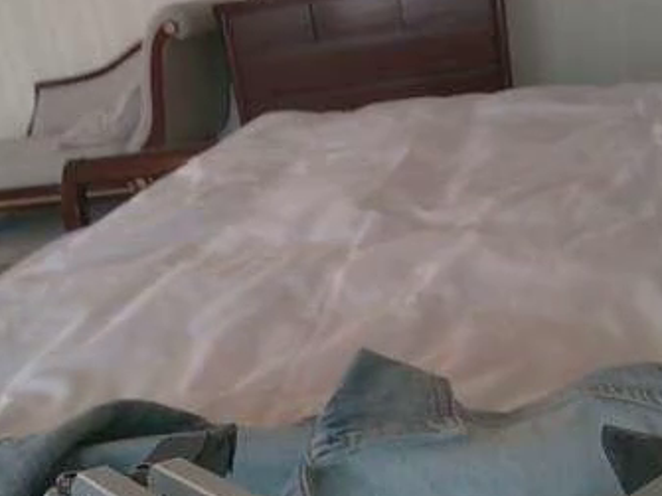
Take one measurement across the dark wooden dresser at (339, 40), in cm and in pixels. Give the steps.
True size ≈ 110.5 cm
Edges: (228, 55), (504, 20)
Size in pixels = √((504 − 228)² + (55 − 20)²) = 278 px
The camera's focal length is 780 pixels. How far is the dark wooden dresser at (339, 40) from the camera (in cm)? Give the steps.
Depth = focal length × true size ÷ size in pixels = 780 × 110.5 ÷ 278 = 310.0 cm
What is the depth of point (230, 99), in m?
3.604
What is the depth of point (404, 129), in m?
1.363
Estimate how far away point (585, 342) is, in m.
0.598
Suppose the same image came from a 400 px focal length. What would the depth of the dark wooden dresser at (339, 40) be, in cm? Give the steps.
Depth = focal length × true size ÷ size in pixels = 400 × 110.5 ÷ 278 = 159.0 cm
